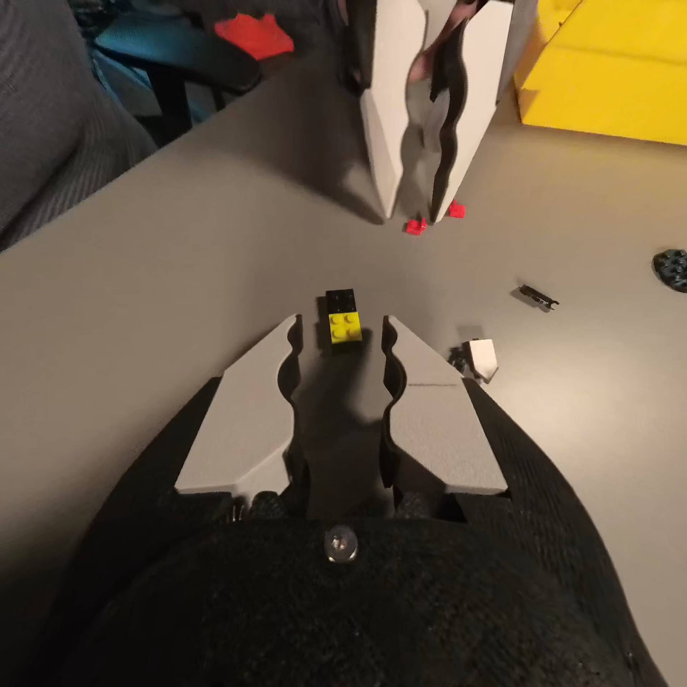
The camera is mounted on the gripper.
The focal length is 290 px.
Q: Distance of the surface at [417, 3] from camera < 60 millimetres?
A: No.
Q: Judge whether the surface at [13, 337] lies more than 250 millimetres away from the camera.
A: No.
Q: Which is the closer of the two, the surface at [302, 490] or the surface at [237, 235]?
A: surface at [302, 490]
Q: Report the point-to-point distance between the surface at [13, 337] and the surface at [302, 490]. (in mm) Number only.
A: 166
Q: Is the surface at [348, 360] farther from the camera than the surface at [608, 102], or is it the other way around?
A: surface at [608, 102]
Q: I'd like to know the distance between the surface at [668, 569] and the surface at [348, 360]. (in mm) Number only.
A: 177
Q: Find the real distance, not the image one, between the surface at [237, 235] and the surface at [608, 102]. (in mm) Number only.
A: 284
Q: Estimate the distance between the camera and the surface at [668, 569]. (in mm) Number only.
A: 133
